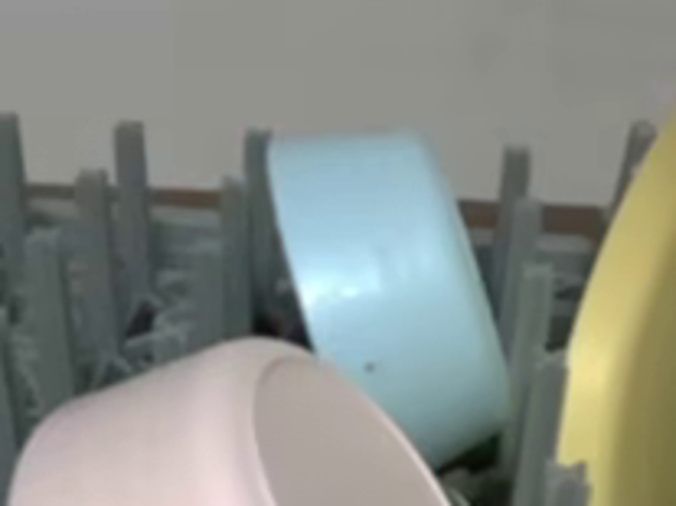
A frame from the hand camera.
1. The spot at (1, 50) is further than the spot at (161, 403) by how much in millimetres? Number only.
371
2. The spot at (128, 187) is further than the spot at (308, 373) by how much in millimetres? Number only.
230
3. The spot at (491, 76) is further than the spot at (452, 360) by how much in millimetres? Number only.
297
4. What distance separates the spot at (367, 145) from the camera in millimetres? Number only.
332
5. Give an estimate of the distance between the spot at (128, 187) and the spot at (308, 373). Report lengths in millimetres. Number only.
251
6. Based on this photo, what's the distance between the spot at (161, 403) and the spot at (367, 145) in millimetres? Number only.
140
